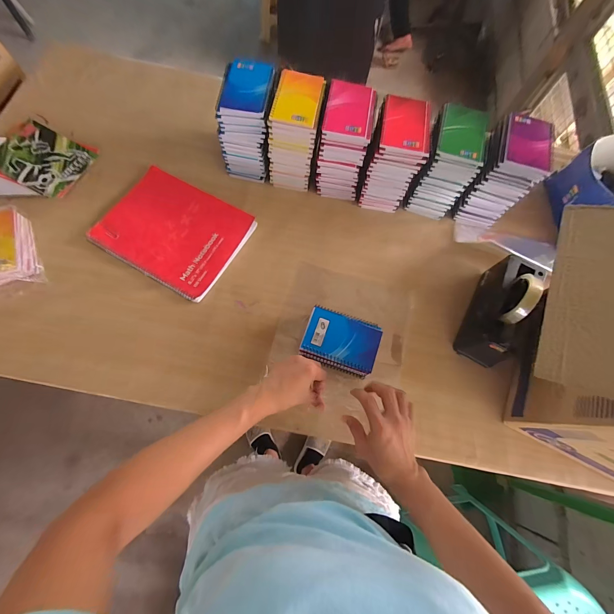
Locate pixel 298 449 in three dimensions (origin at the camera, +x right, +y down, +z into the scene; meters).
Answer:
(-0.040, 0.683, 1.403)

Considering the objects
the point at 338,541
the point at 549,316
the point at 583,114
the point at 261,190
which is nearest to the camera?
the point at 338,541

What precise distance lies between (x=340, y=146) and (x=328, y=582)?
619 mm

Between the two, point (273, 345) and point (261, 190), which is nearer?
point (273, 345)

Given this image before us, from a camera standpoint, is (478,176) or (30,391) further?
(30,391)

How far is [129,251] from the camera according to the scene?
60.6 centimetres

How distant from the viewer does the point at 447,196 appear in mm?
632

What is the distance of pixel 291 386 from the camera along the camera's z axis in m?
0.422

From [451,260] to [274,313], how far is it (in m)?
0.410

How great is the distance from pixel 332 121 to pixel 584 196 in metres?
0.572

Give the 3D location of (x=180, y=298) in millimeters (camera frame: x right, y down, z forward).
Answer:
(-249, -16, 578)

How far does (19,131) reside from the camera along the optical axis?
71.5 cm

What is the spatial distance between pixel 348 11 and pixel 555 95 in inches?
49.63

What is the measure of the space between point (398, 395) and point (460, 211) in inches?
19.27

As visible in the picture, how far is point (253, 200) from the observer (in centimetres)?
68.1

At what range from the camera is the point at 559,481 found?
21.17 inches

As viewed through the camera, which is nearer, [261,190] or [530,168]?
[530,168]

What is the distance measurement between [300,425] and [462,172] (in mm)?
571

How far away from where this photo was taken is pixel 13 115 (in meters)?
0.735

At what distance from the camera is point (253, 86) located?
22.39 inches

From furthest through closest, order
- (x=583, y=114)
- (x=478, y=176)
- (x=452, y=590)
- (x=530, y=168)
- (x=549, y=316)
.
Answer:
(x=583, y=114) > (x=478, y=176) > (x=530, y=168) > (x=549, y=316) > (x=452, y=590)

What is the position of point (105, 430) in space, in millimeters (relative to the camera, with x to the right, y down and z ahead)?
(-930, 569, 1353)

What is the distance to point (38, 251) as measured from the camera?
60.6 centimetres
